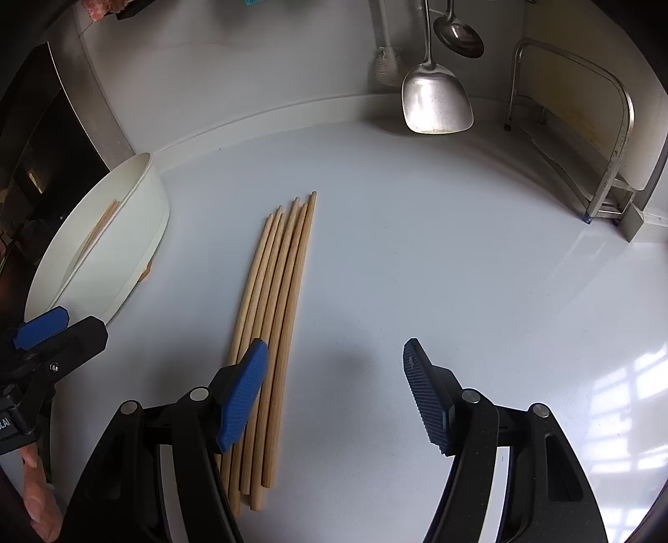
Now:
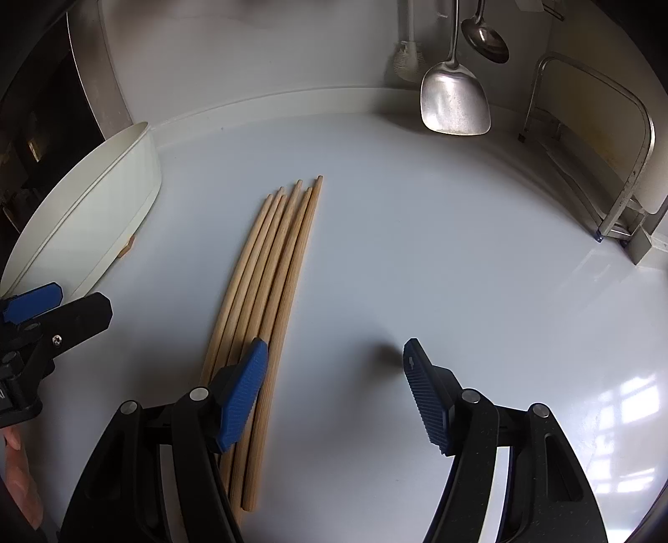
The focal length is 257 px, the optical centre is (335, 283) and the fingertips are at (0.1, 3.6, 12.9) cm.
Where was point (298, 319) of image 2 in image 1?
[303, 325]
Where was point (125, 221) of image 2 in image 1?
[142, 249]
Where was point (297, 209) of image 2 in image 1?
[295, 224]
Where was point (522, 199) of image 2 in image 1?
[509, 190]
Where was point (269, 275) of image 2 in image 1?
[275, 288]
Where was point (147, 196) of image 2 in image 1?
[159, 224]
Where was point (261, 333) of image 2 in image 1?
[271, 340]
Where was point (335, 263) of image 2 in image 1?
[331, 271]
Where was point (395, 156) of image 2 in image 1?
[383, 163]
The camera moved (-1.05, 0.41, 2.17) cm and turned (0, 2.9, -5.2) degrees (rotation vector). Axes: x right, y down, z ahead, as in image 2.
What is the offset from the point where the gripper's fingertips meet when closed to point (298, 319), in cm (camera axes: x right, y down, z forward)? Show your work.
Same point in image 1: (303, 325)
Lens distortion: small
Corrected for the turn = (303, 325) rotated by (0, -2.9, 5.2) degrees = (286, 322)
Shift in x = 286 - 298 = -12 px
Pixels from centre = 286 - 335 = -49 px
Depth = (focal length × move right - pixels from centre × move ahead) / shift = (257 × (-1.05) - (-49) × 2.17) / (-12) = (-269.85 - (-106.33)) / (-12) = -163.52 / (-12) = 13.6 cm
Right of the camera = (x - centre x) × depth / focal length = (298 - 335) × 13.6 / 257 = -2.0 cm
Down from the camera = (y - centre y) × depth / focal length = (319 - 283) × 13.6 / 257 = 1.9 cm
Offset = (right, down, depth) - fingertips = (-2.0, 1.9, 13.6) - (0.1, 3.6, 12.9) = (-2.1, -1.7, 0.7) cm
Would the fingertips close on that exact spot? maybe
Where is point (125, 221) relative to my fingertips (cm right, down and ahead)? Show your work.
Same point in image 1: (142, 249)
Lens distortion: too large to triangulate
Estimated depth ≈ 16.9 cm
Right of the camera ≈ -18.8 cm
Down from the camera ≈ -5.6 cm
Offset = (right, down, depth) - fingertips = (-18.8, -5.6, 16.9) - (0.1, 3.6, 12.9) = (-18.9, -9.2, 4.0) cm
Would the fingertips close on that exact spot? no
